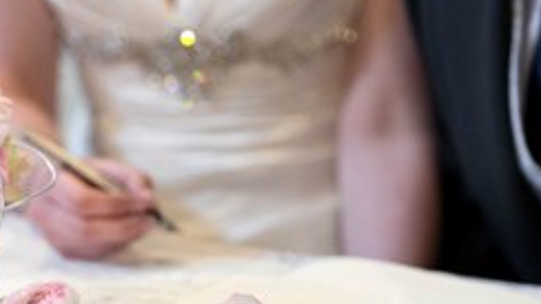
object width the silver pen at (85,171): 0.01 metres
